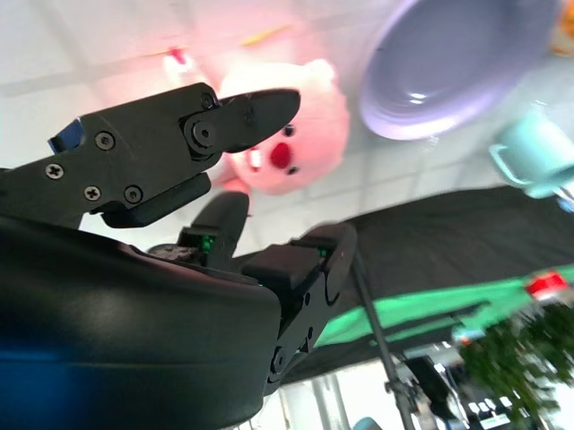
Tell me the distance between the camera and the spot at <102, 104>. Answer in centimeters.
about 30.0 centimeters
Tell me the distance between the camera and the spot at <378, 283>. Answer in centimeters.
about 88.2 centimeters
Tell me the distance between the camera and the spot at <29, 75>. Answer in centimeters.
about 26.2 centimeters
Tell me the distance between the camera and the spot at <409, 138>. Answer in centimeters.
about 41.3 centimeters
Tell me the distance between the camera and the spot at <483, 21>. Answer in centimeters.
about 33.0 centimeters
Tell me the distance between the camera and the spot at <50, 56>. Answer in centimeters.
about 25.6 centimeters
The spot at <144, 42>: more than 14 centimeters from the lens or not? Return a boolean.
true
